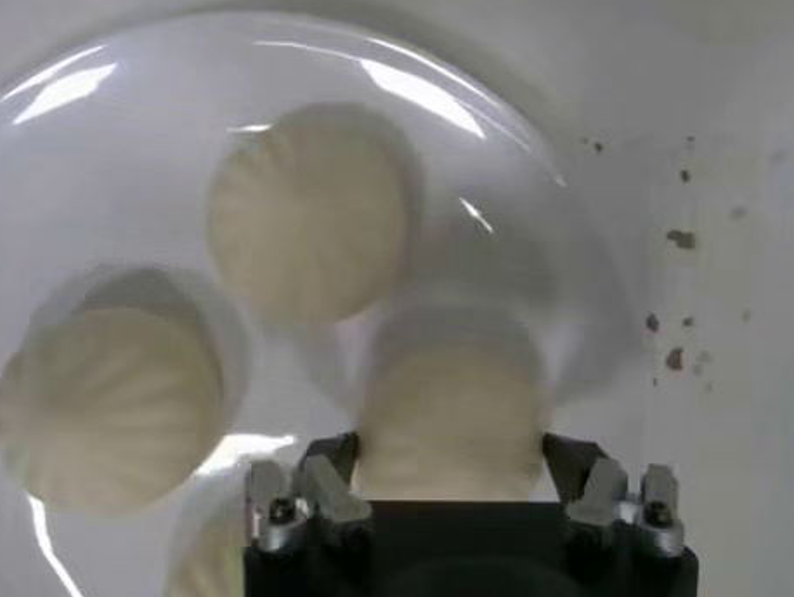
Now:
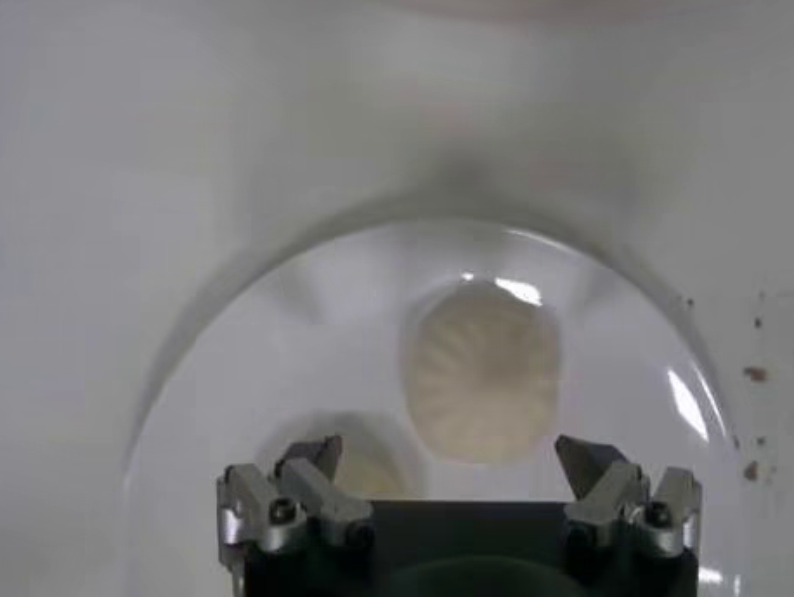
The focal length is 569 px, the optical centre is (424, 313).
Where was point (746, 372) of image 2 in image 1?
[670, 236]
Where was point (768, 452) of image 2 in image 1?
[696, 336]
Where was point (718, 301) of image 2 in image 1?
[634, 147]
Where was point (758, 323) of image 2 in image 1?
[685, 176]
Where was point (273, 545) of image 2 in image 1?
on the gripper
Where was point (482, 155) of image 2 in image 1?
out of view
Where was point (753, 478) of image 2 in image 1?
[677, 367]
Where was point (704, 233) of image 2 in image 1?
[618, 63]
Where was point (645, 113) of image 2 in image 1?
out of view
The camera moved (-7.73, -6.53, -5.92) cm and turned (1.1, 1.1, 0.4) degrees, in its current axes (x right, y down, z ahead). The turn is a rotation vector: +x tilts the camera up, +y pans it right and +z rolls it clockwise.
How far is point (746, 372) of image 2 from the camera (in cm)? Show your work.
In image 1: (670, 236)
Lens distortion: small
With the camera's turn undone = (670, 236) rotated by (-1.1, -1.1, -0.4) degrees = (656, 246)
Parallax in y = 246 - 372 = -126 px
Pixels from centre = 246 - 313 = -67 px
Depth = (focal length · move down - pixels from centre · move ahead) / parallax = (569 · (-6.53) - (-67) · (-5.92)) / (-126) = (-3715.57 - 396.64) / (-126) = -4112.21 / (-126) = 32.6 cm
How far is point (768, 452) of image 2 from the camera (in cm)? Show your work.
In image 1: (696, 336)
Lens distortion: small
With the camera's turn undone = (696, 336) rotated by (-1.1, -1.1, -0.4) degrees = (683, 345)
Parallax in y = 345 - 452 = -107 px
Pixels from centre = 345 - 313 = 32 px
Depth = (focal length · move down - pixels from centre · move ahead) / parallax = (569 · (-6.53) - 32 · (-5.92)) / (-107) = (-3715.57 - (-189.44)) / (-107) = -3526.13 / (-107) = 33.0 cm
